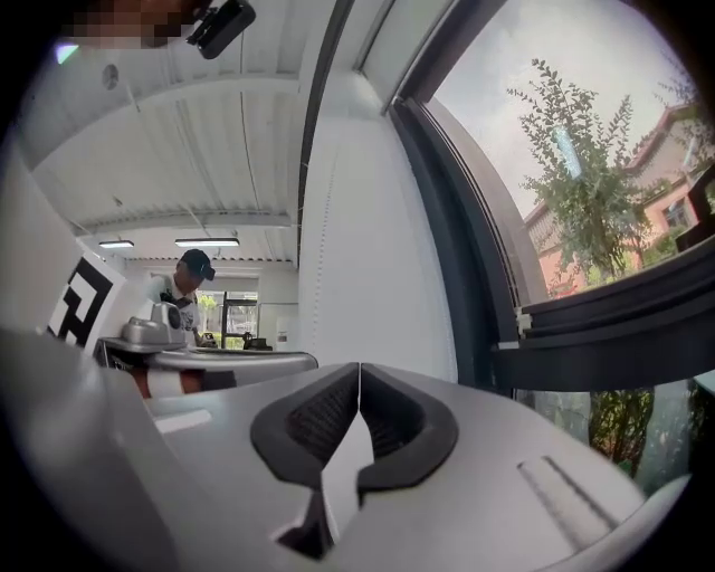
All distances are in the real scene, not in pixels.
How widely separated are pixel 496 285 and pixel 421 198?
22.0cm

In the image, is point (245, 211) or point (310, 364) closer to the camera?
point (310, 364)

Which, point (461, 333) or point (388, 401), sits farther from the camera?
point (461, 333)

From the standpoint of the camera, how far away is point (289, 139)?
130.0 cm

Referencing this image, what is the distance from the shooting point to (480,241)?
0.238 metres

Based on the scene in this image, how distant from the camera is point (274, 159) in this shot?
4.908ft

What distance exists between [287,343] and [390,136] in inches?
65.63

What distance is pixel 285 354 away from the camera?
100mm

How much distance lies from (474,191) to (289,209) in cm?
249.5

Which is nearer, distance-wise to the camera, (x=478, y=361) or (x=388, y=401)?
(x=388, y=401)

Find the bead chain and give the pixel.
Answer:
(318, 280)

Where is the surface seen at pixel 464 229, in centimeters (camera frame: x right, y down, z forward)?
(18.8, -9.6, 26.5)

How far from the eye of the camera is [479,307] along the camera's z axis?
232 mm

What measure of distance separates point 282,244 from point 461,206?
11.854ft

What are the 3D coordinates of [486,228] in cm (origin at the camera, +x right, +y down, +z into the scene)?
(20.7, -8.9, 22.8)

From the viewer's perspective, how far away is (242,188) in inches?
70.60

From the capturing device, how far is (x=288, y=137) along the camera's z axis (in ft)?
4.223

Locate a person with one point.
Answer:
(192, 285)

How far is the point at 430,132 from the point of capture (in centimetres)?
31.8
